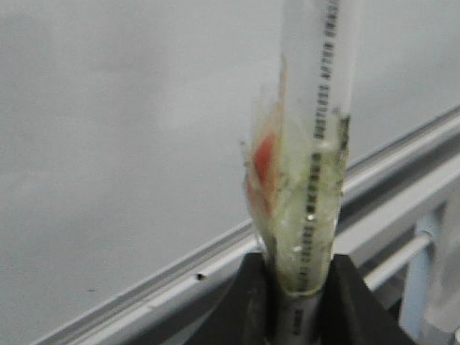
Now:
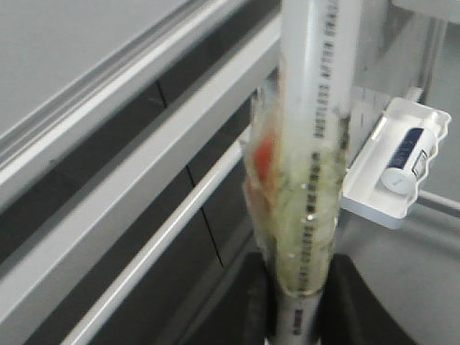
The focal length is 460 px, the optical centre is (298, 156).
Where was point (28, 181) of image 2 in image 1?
hidden
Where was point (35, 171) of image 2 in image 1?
hidden
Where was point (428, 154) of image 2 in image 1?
out of view
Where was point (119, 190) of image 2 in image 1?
hidden
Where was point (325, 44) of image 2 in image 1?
moved
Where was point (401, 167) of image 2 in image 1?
out of view
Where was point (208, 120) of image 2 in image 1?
[382, 232]
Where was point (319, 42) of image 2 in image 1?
moved
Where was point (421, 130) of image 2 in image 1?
out of view
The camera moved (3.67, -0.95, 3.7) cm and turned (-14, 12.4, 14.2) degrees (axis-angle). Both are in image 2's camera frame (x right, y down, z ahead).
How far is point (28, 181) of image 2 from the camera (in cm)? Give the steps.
Match in image 1: hidden, so can't triangulate
Depth: about 15.2 cm
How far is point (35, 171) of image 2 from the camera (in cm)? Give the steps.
Match in image 1: hidden, so can't triangulate
Depth: about 15.3 cm
